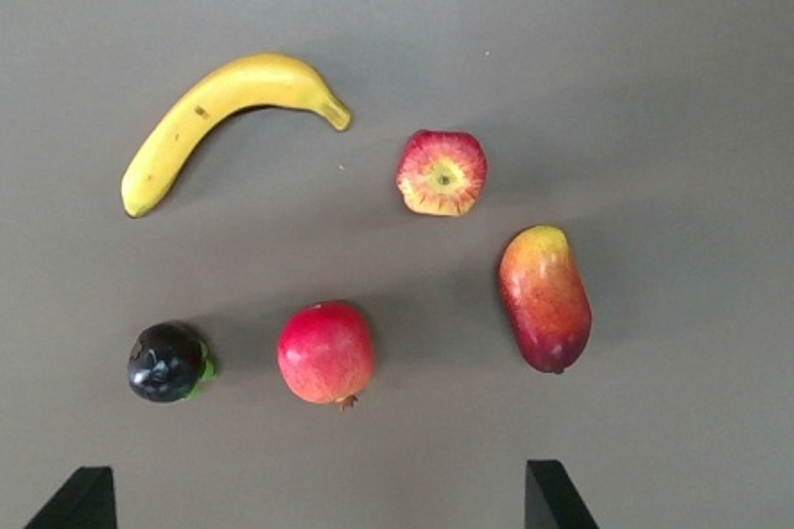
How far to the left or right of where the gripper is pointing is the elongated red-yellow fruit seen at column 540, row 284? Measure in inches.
right by 6 in
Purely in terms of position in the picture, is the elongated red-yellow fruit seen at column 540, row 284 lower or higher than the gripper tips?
higher
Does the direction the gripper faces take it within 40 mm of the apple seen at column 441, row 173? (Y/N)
N
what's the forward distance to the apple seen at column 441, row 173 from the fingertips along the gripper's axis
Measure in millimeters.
344 mm
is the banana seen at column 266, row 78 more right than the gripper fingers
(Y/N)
N
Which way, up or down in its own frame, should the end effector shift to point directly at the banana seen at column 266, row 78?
up
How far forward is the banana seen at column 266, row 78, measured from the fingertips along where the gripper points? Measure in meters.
0.36 m
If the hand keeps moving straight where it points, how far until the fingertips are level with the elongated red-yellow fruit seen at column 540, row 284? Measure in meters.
0.37 m
